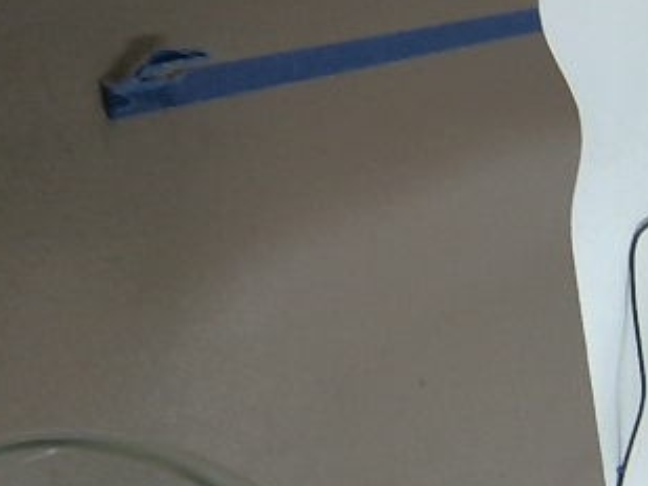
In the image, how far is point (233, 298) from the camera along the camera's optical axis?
28.7 centimetres

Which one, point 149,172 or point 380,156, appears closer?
point 149,172

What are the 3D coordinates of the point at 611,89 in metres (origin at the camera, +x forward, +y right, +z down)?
(0.674, 0.197, -0.106)

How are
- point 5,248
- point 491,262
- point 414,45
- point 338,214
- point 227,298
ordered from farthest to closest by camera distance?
1. point 491,262
2. point 414,45
3. point 338,214
4. point 227,298
5. point 5,248

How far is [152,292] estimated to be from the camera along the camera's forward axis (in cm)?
26.6

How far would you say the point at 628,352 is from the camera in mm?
685

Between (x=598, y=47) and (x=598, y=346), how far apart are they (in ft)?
0.663

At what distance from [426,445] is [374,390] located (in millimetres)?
36

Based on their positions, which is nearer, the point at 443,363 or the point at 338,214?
the point at 338,214

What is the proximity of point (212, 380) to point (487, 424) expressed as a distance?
140 mm

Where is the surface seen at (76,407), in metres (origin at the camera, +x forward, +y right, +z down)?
(0.248, -0.064, 0.042)

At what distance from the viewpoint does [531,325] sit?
1.316 feet

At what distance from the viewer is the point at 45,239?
0.243 m

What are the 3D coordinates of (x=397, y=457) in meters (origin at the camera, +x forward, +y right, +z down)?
(0.340, 0.026, 0.075)

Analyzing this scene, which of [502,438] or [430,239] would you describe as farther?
[502,438]

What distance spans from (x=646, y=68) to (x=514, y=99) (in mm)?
360

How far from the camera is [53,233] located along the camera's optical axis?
0.245 metres

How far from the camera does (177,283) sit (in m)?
0.272

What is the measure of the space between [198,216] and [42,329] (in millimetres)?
58

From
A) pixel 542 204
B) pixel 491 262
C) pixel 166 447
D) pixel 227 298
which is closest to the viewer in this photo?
pixel 166 447

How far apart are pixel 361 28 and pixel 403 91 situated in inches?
1.12

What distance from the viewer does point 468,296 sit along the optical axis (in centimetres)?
37.0

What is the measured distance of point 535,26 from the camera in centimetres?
40.4
